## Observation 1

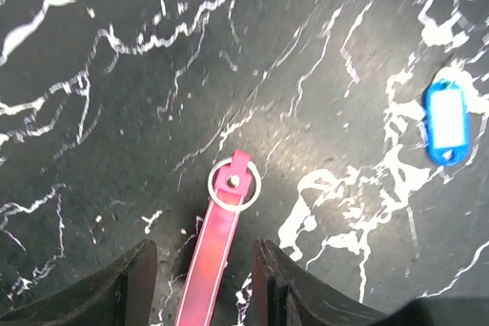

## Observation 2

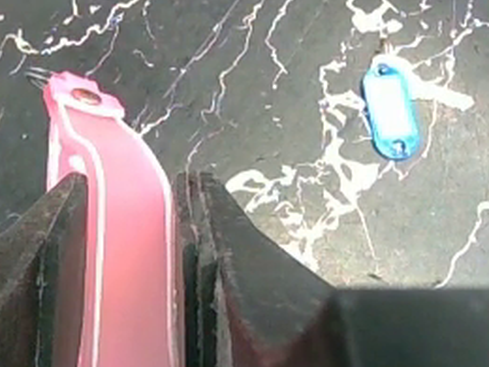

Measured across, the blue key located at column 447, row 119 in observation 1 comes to 1.0 inches.
